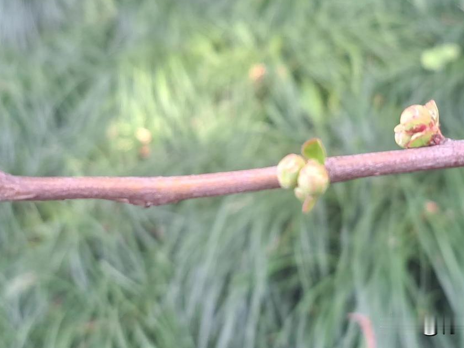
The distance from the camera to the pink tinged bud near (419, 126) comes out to 132 mm.
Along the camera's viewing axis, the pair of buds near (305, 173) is 120 mm out.
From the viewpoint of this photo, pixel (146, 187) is 122 mm away.
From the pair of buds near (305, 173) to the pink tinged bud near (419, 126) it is 27 mm.
